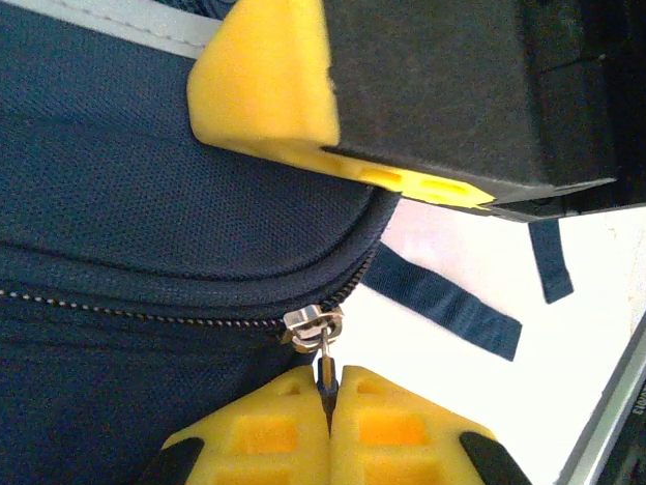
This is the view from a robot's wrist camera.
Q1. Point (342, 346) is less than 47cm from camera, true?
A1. Yep

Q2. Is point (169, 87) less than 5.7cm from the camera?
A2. Nope

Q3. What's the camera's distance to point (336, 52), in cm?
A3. About 6.1cm

